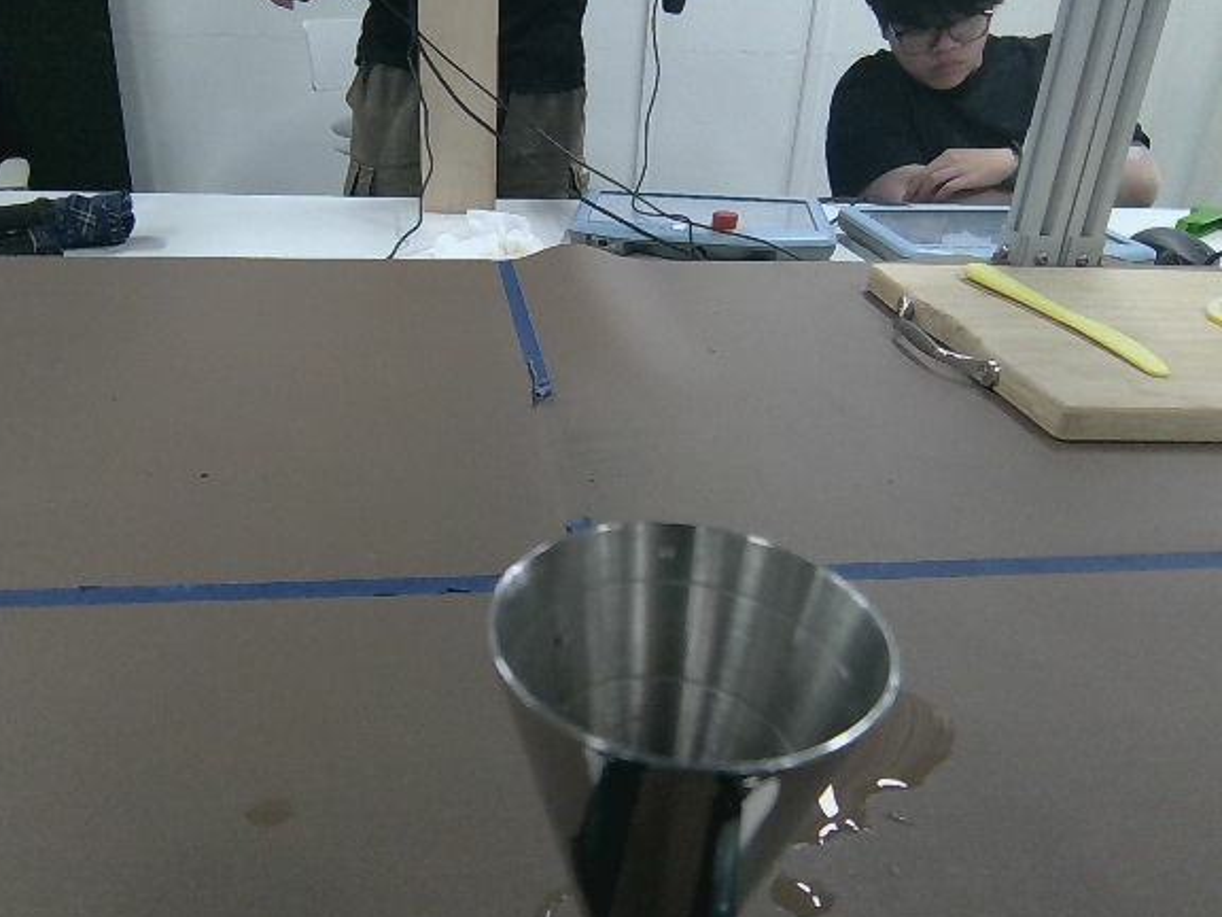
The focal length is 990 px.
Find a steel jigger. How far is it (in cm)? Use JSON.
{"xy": [692, 686], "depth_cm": 14.2}
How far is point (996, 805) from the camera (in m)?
0.252
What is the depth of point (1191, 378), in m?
0.481
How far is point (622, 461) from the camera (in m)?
0.421
